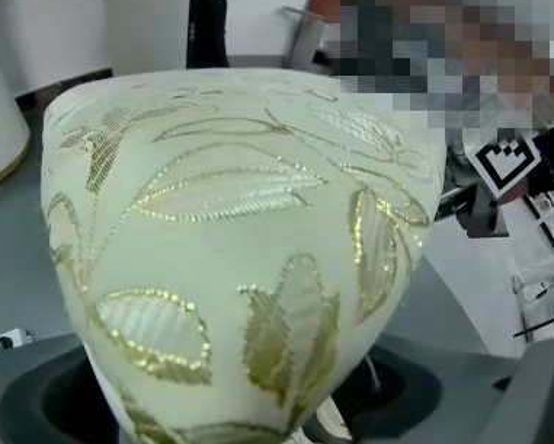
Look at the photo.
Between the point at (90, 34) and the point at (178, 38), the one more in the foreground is the point at (90, 34).
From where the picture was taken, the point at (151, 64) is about 47.7 centimeters away.
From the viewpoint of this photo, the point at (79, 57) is 32.7 centimeters away.
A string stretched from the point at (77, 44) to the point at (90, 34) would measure 4.2 centimeters.
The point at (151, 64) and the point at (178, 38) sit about 10.6 centimeters from each other.
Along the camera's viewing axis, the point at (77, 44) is 30.0 centimeters out.
